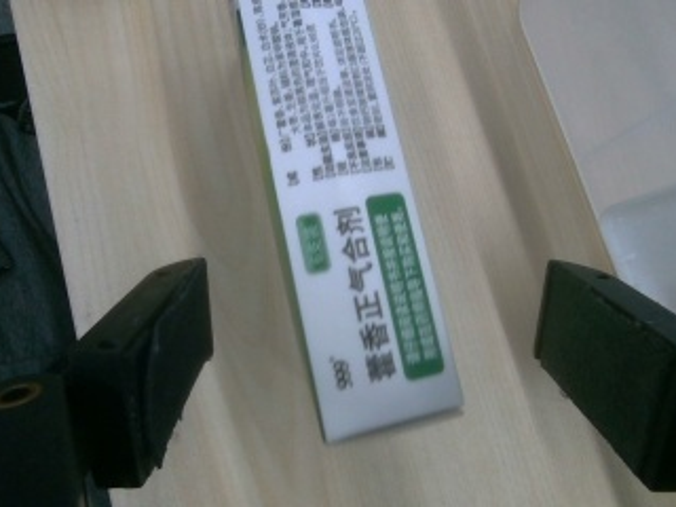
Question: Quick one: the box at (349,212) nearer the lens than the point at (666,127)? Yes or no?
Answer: Yes.

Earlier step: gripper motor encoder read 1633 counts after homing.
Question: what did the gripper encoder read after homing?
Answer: It read 1633 counts after homing.

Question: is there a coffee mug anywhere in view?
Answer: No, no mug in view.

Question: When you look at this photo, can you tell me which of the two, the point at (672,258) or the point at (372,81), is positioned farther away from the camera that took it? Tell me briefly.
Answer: Probably the point at (672,258).

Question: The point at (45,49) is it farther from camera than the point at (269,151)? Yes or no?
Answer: Yes.

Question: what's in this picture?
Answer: A long white and green box with Chinese text lies on a light wood-grain surface between two black gripper fingers, with part of a whitish translucent plastic item at the upper right.

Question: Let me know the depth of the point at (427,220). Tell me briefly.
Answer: 19.0 centimetres or so.

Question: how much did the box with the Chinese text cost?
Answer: I can't tell the price from this photo.

